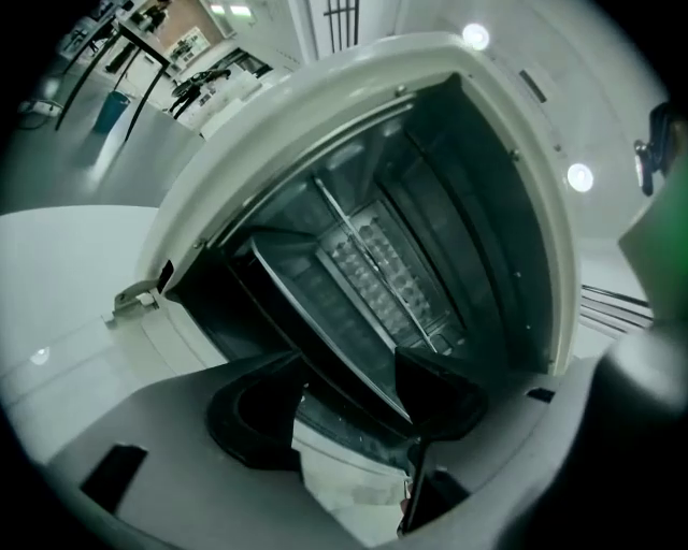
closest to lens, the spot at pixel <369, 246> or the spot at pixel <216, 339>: the spot at pixel <216, 339>
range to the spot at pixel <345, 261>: 30cm
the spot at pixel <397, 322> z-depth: 31cm
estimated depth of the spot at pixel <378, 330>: 32cm
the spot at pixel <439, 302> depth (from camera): 30cm
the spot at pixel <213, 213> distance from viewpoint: 5cm
